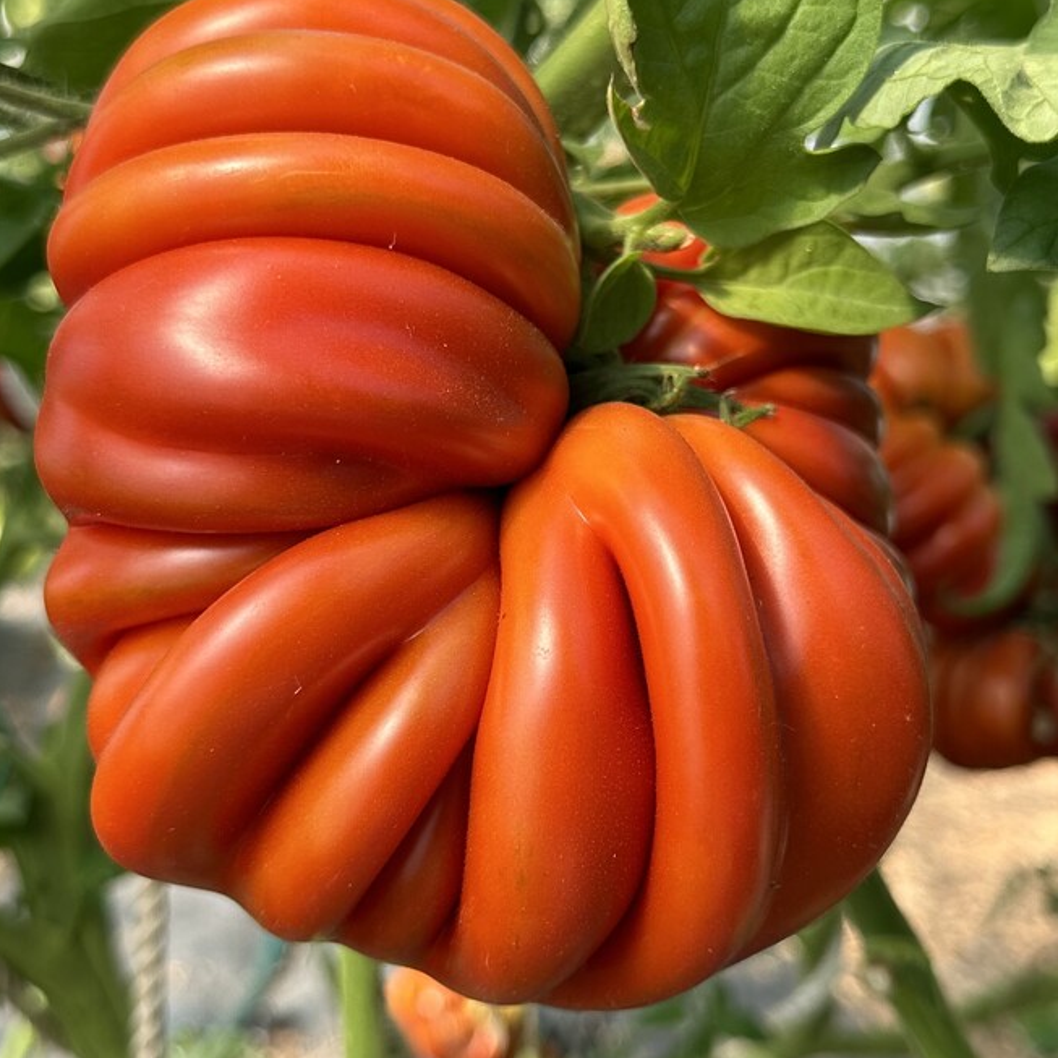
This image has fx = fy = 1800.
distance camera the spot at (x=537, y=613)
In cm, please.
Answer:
22.7
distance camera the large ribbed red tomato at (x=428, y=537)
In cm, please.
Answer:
23.4
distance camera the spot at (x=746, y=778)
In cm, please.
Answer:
21.9
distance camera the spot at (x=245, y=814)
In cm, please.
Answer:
23.3
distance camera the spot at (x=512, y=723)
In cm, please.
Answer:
22.3
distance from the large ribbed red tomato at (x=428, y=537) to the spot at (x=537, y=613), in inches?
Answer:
0.7
